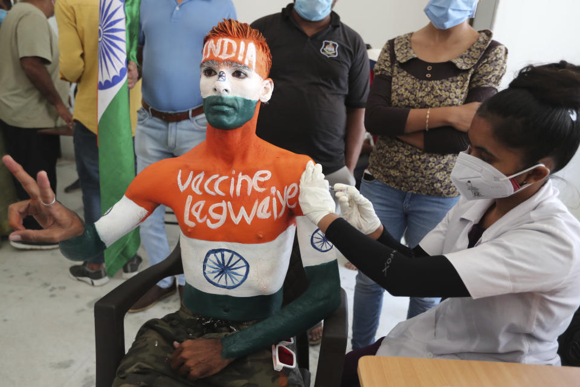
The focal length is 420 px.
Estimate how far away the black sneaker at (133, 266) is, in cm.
250.4
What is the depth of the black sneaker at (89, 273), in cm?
240.4
